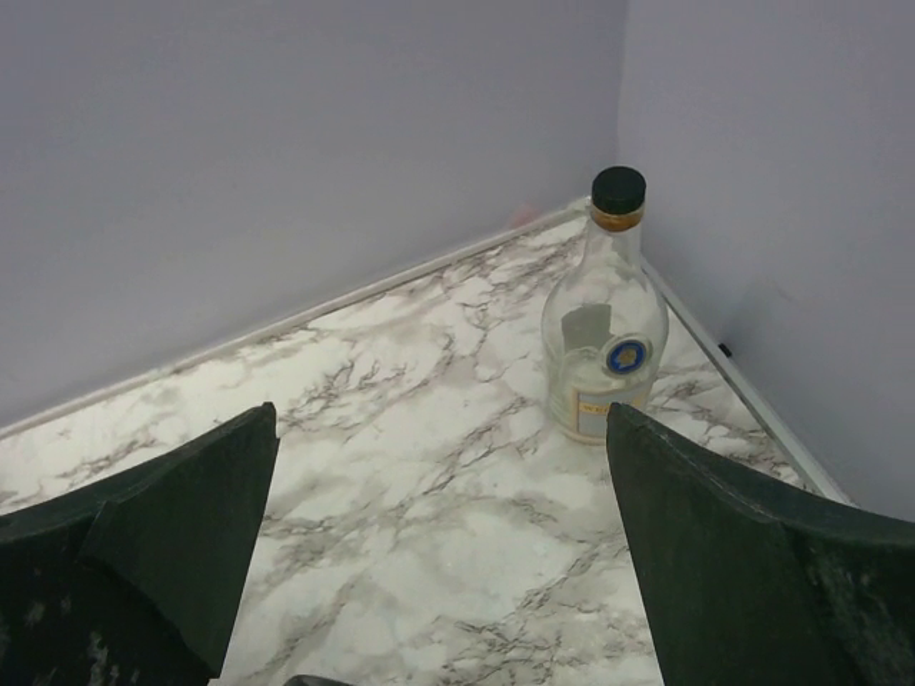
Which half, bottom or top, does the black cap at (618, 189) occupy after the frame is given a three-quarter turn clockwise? Top
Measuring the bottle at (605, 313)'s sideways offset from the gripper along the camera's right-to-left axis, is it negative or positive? Negative
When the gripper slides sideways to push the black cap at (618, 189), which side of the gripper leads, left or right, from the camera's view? Right
